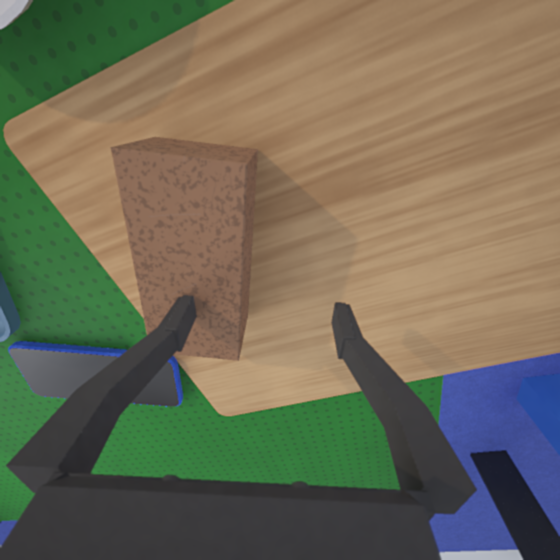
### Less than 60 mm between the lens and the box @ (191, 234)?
nope

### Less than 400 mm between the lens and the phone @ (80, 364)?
yep

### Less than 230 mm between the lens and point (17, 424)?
nope

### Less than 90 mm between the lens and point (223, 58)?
nope

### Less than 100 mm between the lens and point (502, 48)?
nope

